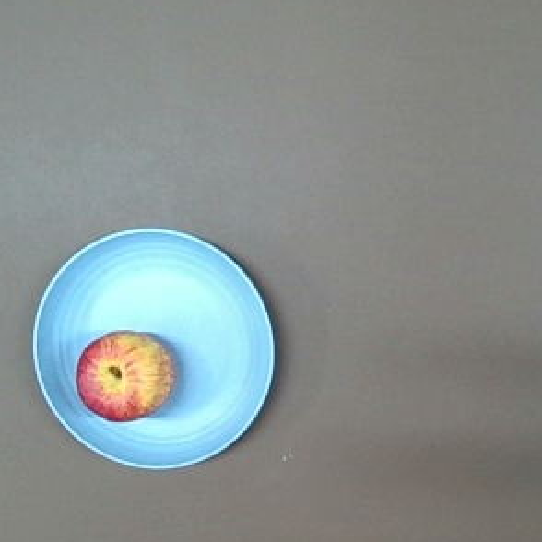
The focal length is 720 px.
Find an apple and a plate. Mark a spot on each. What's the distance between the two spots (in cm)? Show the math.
Apple: pixel (124, 367), depth ~ 54.9 cm
Plate: pixel (164, 284), depth ~ 59.8 cm
Offset across the image ~ 7.2 cm
Depth offset = 59.8 - 54.9 = 4.9 cm
Total distance = sqrt(offset across the image**2 + depth offset**2) = sqrt(7.2**2 + 4.9**2) = 8.7 cm
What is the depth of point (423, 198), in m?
0.593
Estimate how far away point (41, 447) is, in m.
0.623
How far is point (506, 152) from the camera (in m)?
0.588
